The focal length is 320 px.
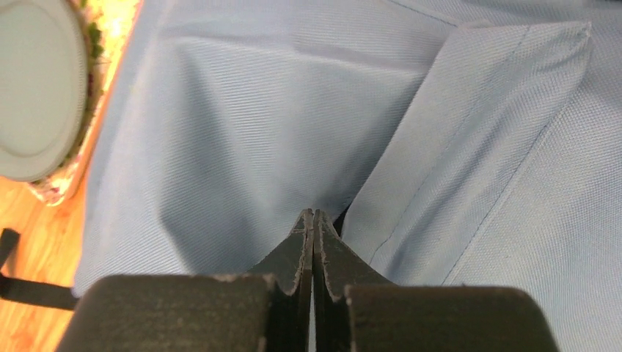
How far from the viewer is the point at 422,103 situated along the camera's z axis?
0.126 m

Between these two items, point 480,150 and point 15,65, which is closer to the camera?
point 480,150

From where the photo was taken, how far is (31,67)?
340 millimetres

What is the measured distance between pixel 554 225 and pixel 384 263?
7.7cm

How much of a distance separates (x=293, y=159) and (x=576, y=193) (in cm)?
12.5

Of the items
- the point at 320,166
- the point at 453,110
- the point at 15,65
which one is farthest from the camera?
the point at 15,65

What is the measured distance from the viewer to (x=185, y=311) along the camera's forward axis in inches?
1.23

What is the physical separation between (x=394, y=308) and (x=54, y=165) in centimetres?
41.1

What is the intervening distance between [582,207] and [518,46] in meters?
0.077

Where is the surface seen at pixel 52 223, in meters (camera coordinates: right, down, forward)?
(-0.311, 0.052, 0.369)

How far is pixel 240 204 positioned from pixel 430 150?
8.9cm

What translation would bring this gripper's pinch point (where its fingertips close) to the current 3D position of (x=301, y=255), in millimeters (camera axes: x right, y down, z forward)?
(-3, 5, -58)

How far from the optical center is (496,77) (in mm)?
120

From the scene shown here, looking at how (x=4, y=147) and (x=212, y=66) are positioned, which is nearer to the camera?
(x=212, y=66)

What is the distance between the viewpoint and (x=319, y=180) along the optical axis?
0.492ft

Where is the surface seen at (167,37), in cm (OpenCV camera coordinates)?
(-6.6, -6.3, 13.9)

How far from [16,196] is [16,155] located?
7.0 cm

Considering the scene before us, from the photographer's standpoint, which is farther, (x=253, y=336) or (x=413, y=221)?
(x=413, y=221)

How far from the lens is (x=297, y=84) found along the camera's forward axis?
0.446 feet

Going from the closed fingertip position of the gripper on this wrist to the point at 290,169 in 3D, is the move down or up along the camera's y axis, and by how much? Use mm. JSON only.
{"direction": "up", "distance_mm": 22}

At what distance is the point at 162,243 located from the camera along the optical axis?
132 millimetres

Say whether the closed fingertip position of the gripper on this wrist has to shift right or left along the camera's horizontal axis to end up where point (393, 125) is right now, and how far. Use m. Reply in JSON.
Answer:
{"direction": "right", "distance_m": 0.035}

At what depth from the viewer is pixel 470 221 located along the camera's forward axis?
140 mm

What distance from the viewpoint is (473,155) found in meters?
0.133

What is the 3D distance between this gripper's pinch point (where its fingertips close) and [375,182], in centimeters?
3.3

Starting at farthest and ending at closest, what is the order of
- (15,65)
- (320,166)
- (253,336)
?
(15,65)
(320,166)
(253,336)

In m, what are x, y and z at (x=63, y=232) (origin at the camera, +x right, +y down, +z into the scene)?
(-0.294, 0.062, 0.363)
